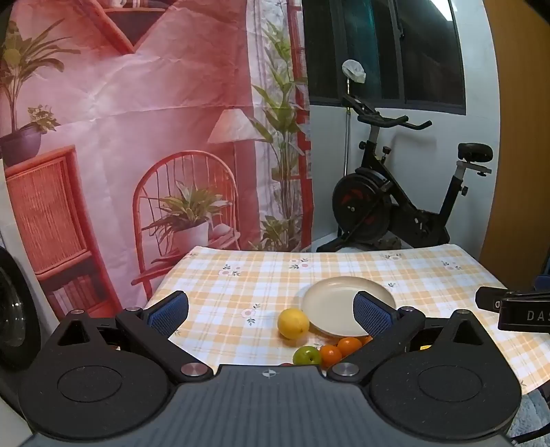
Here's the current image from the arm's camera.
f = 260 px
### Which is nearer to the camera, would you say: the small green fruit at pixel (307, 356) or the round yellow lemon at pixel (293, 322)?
Looking at the small green fruit at pixel (307, 356) and the round yellow lemon at pixel (293, 322), what sits nearer the lens is the small green fruit.

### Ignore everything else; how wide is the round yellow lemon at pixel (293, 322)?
The real width of the round yellow lemon at pixel (293, 322) is roughly 6.0 centimeters.

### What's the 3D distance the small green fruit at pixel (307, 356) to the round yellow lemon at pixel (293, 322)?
Measured point to point, the small green fruit at pixel (307, 356) and the round yellow lemon at pixel (293, 322) are 7.7 centimeters apart.

